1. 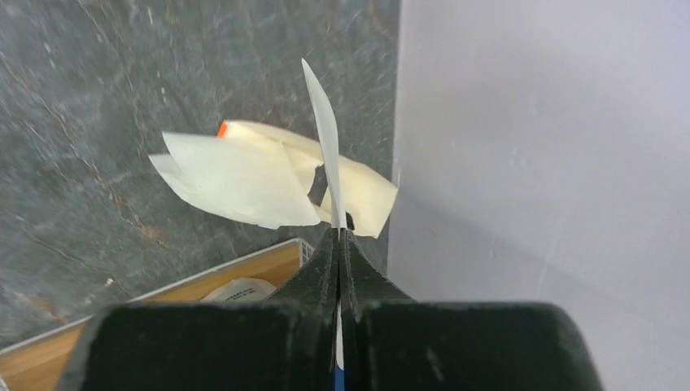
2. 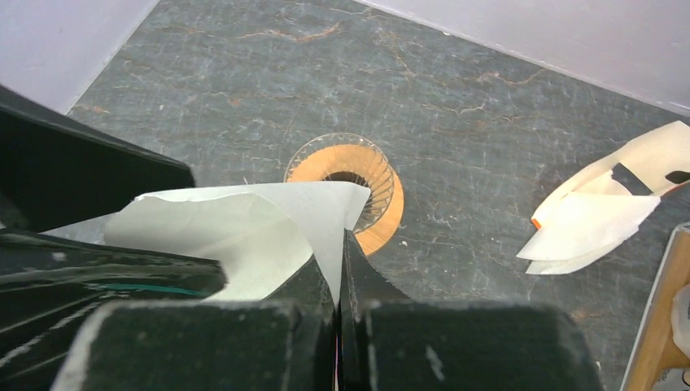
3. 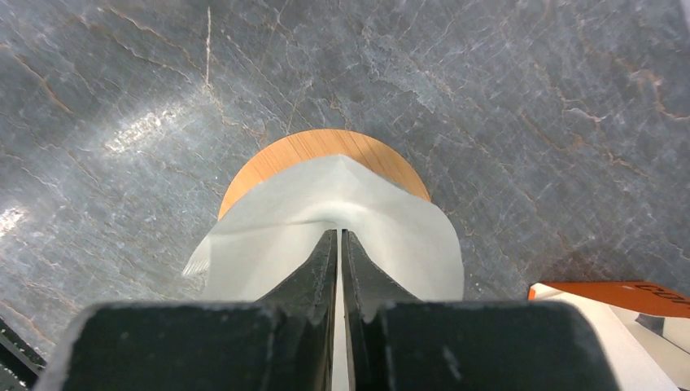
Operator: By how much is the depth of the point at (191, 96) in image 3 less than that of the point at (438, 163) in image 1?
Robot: 162 millimeters.
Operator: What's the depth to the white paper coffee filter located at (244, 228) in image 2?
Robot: 133 millimeters.
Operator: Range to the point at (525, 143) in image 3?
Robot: 341 millimeters.
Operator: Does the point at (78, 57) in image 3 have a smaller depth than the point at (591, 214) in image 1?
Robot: Yes.
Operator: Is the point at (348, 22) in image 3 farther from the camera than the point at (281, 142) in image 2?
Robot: No.
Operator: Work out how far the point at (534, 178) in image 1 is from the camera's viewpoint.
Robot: 375 millimeters.
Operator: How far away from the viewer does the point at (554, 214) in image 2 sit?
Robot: 457 millimeters.
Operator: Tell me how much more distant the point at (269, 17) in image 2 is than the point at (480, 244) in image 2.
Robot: 152 millimeters.
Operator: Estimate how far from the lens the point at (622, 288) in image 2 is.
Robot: 439 millimeters.
